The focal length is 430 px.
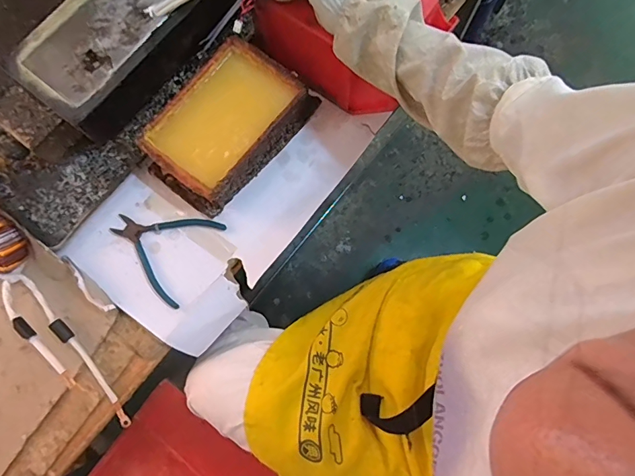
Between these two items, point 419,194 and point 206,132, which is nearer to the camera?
point 206,132

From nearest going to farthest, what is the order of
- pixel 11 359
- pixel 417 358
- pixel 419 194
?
pixel 417 358 < pixel 11 359 < pixel 419 194

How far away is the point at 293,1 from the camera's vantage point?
52.9 cm

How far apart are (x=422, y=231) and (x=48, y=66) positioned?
3.747ft

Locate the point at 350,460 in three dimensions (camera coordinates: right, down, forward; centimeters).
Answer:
(3.9, 26.4, 50.9)

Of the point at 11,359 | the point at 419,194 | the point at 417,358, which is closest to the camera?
the point at 417,358

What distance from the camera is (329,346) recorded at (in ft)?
1.801

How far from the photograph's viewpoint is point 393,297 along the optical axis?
1.814ft

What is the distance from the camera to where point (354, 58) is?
49.8 centimetres

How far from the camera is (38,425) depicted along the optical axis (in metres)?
0.556

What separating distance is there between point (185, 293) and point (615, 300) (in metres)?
0.481

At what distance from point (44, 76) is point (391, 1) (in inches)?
17.21

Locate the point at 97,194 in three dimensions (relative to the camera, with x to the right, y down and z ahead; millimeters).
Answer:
(-306, -60, 596)

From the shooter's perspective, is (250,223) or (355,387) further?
(250,223)

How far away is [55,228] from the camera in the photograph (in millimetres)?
584

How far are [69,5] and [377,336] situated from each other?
59.6cm

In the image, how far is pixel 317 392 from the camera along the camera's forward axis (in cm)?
53.2

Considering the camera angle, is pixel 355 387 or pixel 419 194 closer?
pixel 355 387

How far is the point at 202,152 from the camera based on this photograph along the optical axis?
22.07 inches

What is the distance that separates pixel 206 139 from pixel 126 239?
17.6cm

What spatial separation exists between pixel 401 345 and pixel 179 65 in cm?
49.8

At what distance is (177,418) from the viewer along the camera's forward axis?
1.976ft

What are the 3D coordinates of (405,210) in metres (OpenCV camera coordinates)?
(0.297, -0.093, 1.443)
